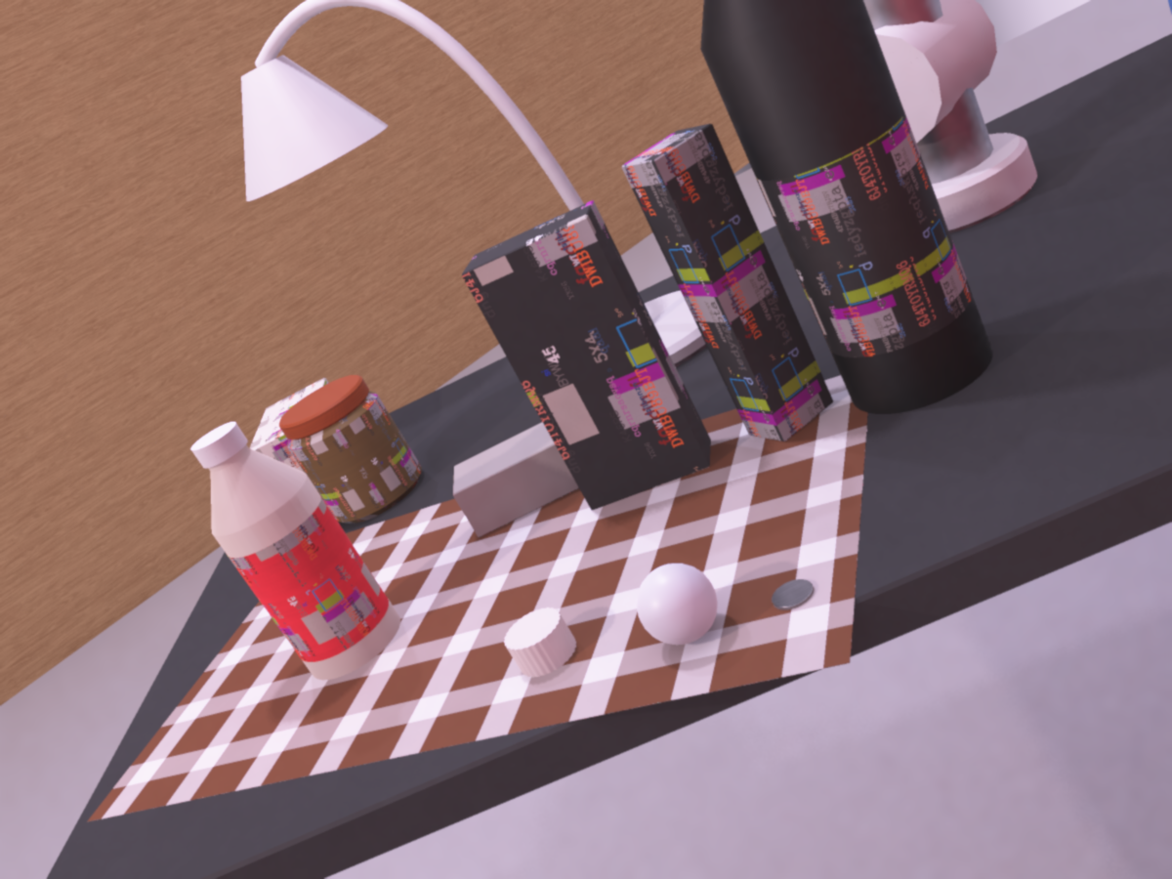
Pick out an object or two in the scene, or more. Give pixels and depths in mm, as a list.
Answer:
- box [511,480]: 779 mm
- ball [677,604]: 543 mm

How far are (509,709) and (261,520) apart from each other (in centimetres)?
19.3

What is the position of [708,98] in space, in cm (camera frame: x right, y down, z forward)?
(54.7, -152.4, 507.5)

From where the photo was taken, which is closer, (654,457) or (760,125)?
(760,125)

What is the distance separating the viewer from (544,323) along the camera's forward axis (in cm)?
69.0

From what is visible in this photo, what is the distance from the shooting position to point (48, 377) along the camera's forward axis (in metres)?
3.634

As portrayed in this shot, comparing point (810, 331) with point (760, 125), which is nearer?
point (760, 125)

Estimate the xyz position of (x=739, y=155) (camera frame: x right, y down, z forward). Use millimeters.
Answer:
(703, -1298, 5198)

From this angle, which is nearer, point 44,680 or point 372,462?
point 372,462

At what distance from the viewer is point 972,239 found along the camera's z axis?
84.4 cm

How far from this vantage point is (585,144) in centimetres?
472.4

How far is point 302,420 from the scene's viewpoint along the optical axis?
2.924 ft

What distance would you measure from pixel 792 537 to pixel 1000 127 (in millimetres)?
616

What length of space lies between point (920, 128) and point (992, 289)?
0.161 meters

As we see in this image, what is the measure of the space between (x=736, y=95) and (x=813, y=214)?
76 millimetres

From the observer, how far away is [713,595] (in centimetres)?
55.4

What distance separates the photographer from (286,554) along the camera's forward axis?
67.6 centimetres

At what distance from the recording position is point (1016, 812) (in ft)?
4.834
